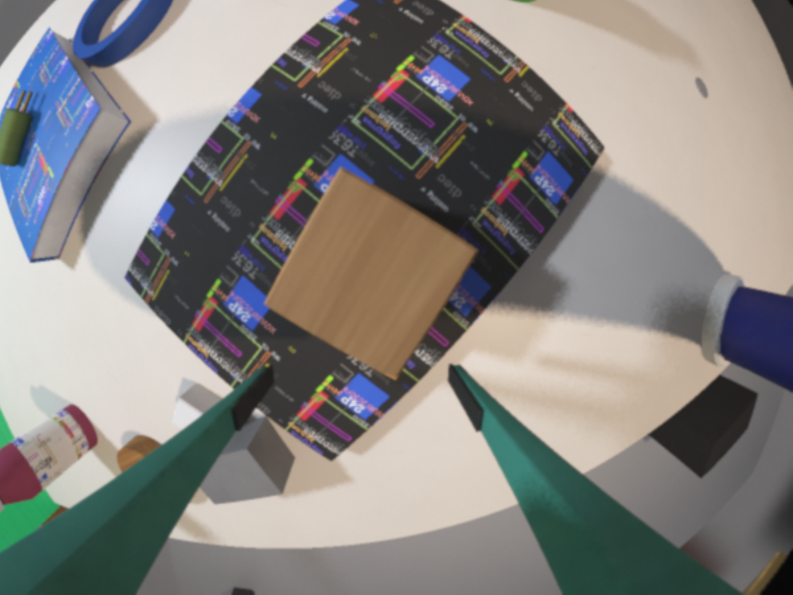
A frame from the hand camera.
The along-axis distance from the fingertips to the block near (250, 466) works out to 0.024 m.
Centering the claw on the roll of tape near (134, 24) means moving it 0.164 m to the left and 0.214 m up.
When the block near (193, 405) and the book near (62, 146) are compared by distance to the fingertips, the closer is the block.
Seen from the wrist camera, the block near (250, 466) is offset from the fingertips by 0.063 m to the left.
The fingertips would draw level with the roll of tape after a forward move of 0.030 m.
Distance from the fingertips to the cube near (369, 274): 0.040 m.
